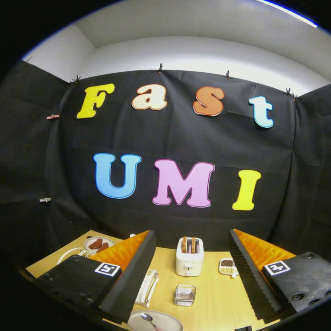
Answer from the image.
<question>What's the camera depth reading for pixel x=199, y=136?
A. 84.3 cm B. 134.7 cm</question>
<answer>A. 84.3 cm</answer>
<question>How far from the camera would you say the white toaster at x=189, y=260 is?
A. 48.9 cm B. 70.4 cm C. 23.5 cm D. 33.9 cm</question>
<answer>A. 48.9 cm</answer>
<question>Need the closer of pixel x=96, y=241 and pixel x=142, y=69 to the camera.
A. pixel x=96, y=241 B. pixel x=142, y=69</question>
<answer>A. pixel x=96, y=241</answer>
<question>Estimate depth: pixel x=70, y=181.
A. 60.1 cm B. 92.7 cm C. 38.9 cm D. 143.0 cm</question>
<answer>B. 92.7 cm</answer>
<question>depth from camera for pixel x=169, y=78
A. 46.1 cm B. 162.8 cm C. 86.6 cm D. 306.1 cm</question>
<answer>C. 86.6 cm</answer>
